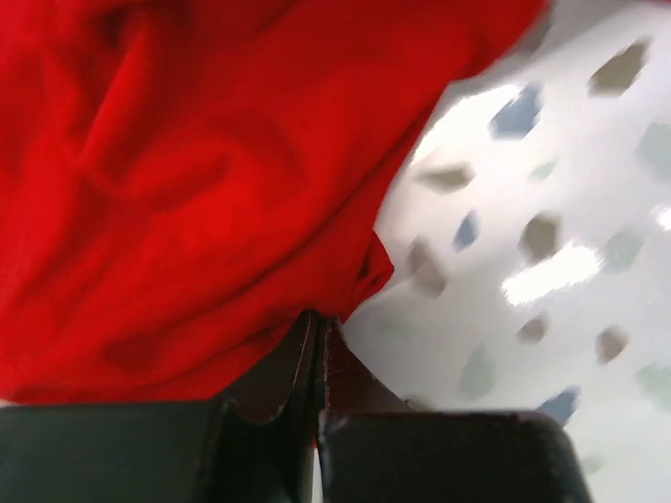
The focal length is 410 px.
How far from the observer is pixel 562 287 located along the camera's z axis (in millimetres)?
136

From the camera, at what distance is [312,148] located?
0.426ft

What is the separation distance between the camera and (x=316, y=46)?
5.18 inches

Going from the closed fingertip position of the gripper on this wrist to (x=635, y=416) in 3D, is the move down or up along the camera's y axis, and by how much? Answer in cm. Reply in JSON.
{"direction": "down", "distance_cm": 3.0}

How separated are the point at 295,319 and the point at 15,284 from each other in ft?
0.302

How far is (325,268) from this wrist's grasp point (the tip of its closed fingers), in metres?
0.022

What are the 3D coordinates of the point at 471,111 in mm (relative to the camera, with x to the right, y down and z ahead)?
(43, -48, 136)

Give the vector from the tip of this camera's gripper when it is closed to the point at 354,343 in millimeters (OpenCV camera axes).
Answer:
(13, 8, 4)

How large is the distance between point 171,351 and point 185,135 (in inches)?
2.82

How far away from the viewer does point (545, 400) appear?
140mm

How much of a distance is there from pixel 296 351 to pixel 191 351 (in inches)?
2.00

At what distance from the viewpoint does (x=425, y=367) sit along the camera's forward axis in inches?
5.82

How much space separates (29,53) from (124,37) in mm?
30

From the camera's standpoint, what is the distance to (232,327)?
13.5cm

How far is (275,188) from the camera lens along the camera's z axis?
13.0 centimetres

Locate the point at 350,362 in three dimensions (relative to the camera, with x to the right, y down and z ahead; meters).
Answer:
(0.002, 0.025, 0.097)

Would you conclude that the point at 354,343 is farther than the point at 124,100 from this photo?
Yes

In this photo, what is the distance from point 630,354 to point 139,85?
7.06 inches

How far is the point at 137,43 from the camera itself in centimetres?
12.2

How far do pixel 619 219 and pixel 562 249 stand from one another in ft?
0.063

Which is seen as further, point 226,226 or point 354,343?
point 354,343

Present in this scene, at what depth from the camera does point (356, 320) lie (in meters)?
0.151

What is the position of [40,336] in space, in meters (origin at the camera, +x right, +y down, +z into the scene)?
(-0.100, 0.027, 0.134)

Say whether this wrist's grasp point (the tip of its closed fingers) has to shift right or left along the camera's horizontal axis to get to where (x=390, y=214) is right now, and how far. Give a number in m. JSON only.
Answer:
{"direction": "right", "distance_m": 0.025}
